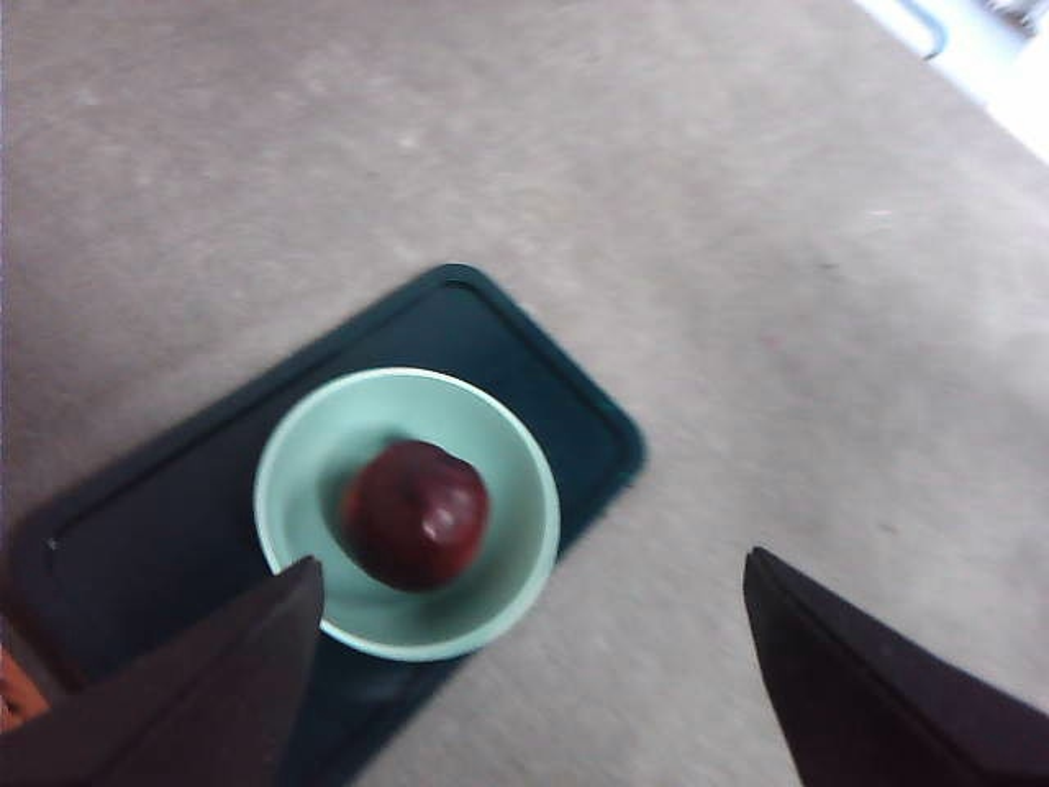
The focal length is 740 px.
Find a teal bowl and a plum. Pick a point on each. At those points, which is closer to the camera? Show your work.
Teal bowl: at (508, 428), depth: about 34.0 cm
Plum: at (417, 515), depth: about 30.3 cm
Comparison: 30.3 < 34.0
Closer: plum
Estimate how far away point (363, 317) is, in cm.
40.0
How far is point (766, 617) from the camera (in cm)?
11.1
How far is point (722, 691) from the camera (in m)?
0.37
